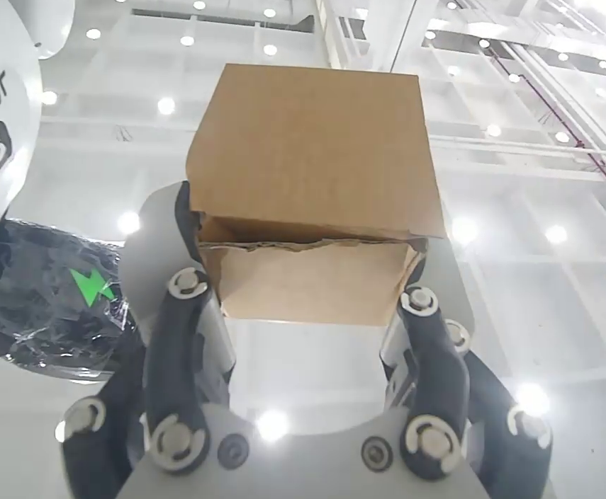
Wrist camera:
Seen from the camera, point (62, 72) lies at a depth of 32.0 feet.
From the viewpoint of this photo, point (29, 431) is 16.3 feet away.
The distance from the camera to point (480, 289) is 24.6 feet.
distance from point (603, 461) to point (282, 18) is roughly 50.9 feet
The camera sees point (603, 461) at a depth of 20.4 feet.
